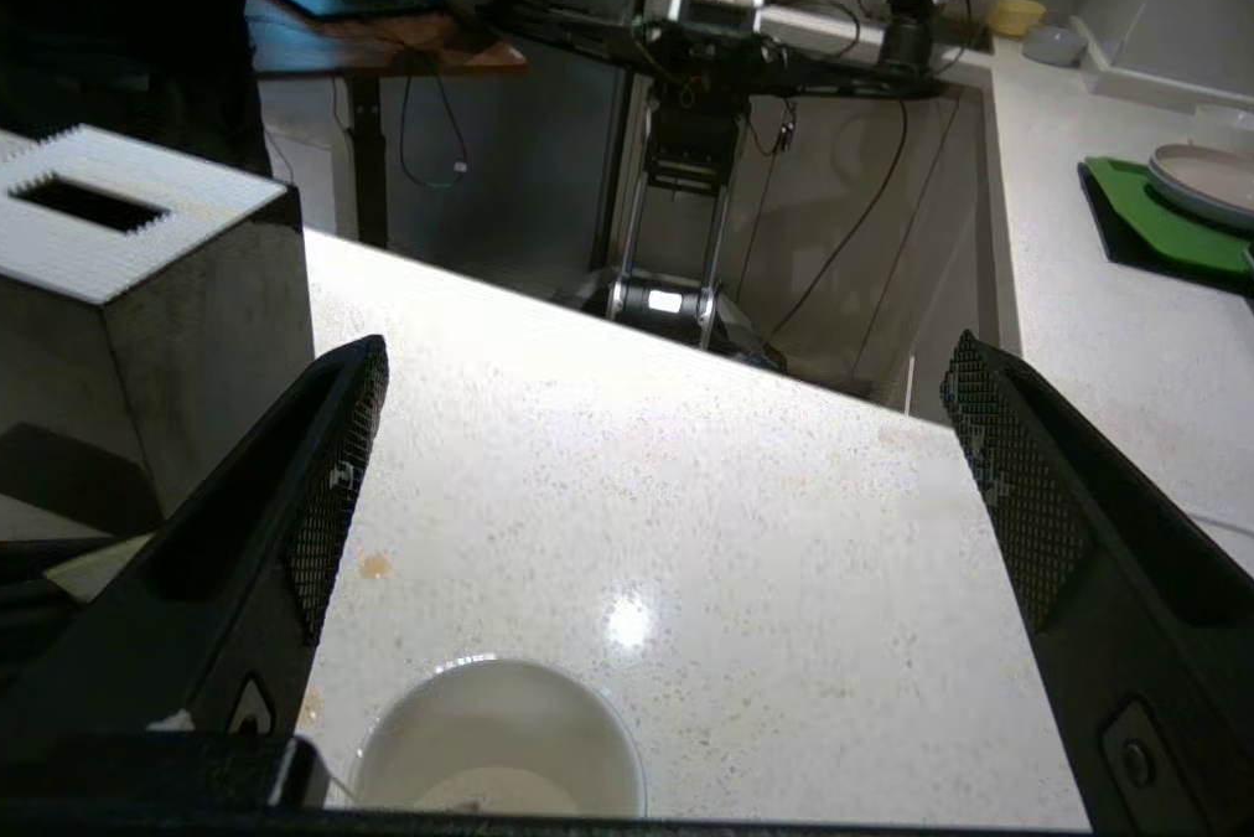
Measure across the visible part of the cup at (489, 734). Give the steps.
Actual span ~ 8.4 cm
Edges: (371, 729), (633, 742)
Span in the image = sqrt((633 - 371)**2 + (742 - 729)**2) = 262 px
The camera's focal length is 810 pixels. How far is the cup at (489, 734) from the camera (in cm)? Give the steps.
Distance = focal length * actual span / span in the image = 810 * 8.4 / 262 = 26.0 cm
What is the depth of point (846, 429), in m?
0.552
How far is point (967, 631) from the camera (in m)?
0.426
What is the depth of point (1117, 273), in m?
0.799
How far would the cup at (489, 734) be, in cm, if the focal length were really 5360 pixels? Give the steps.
Distance = focal length * actual span / span in the image = 5360 * 8.4 / 262 = 171.8 cm
